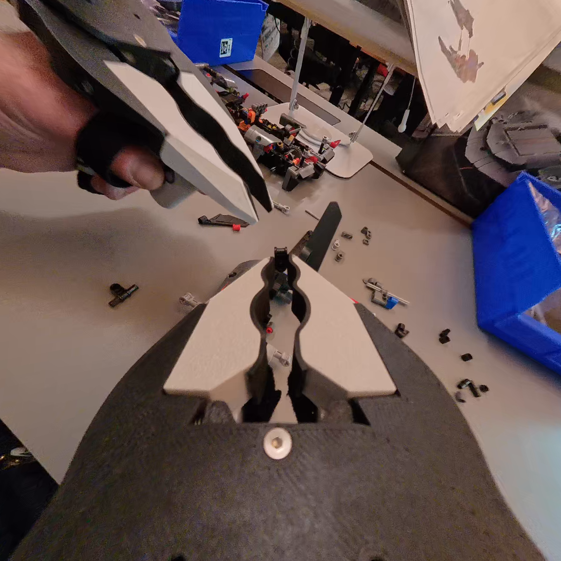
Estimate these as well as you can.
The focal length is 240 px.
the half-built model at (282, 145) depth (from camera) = 350 mm
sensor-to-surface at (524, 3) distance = 298 mm
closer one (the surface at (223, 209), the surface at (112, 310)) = The surface at (112, 310)
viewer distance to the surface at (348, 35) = 324 mm
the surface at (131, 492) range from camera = 43 mm
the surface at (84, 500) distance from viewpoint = 44 mm
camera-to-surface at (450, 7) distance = 282 mm
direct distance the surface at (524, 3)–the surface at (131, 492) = 573 mm
